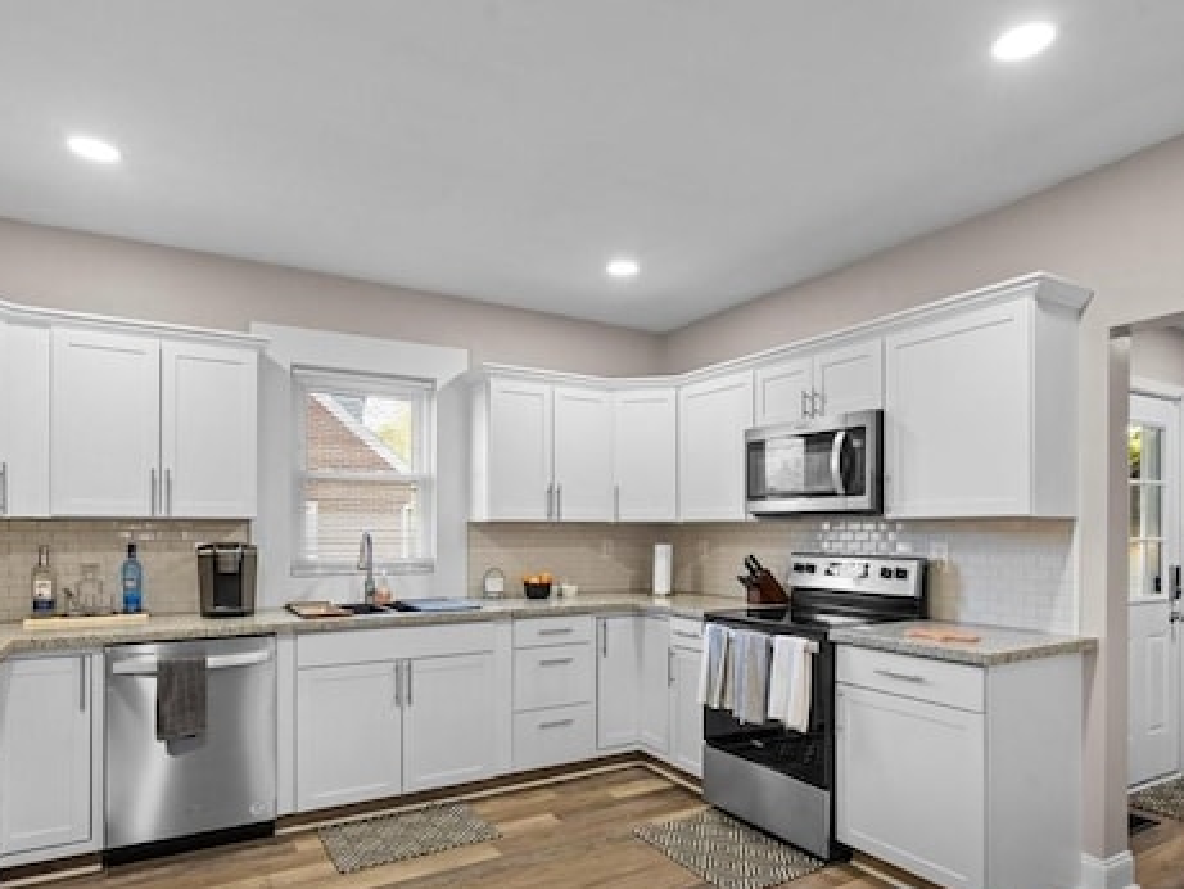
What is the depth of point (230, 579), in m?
3.648
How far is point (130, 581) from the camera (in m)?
3.611
